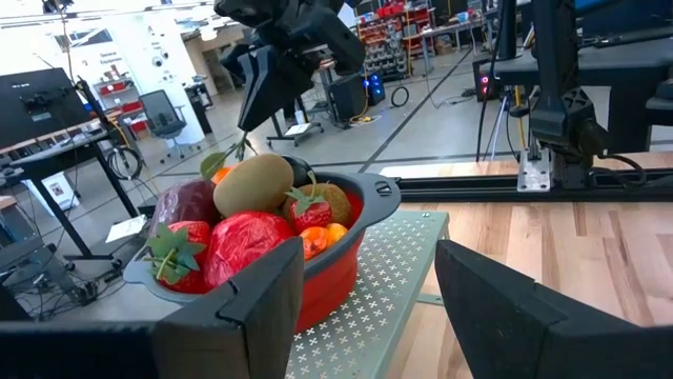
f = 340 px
Question: Do we move right or left to line up with the bowl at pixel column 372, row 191? Format: JSON
Answer: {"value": "right"}

Question: Do we move right or left to line up with the green stem at pixel column 174, row 251? Format: JSON
Answer: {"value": "left"}

Question: Do we move right or left to line up with the red strawberry at pixel column 309, row 210? Format: JSON
Answer: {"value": "left"}

Question: Do we move right or left to line up with the kiwi at pixel column 250, row 190? Format: JSON
Answer: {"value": "left"}

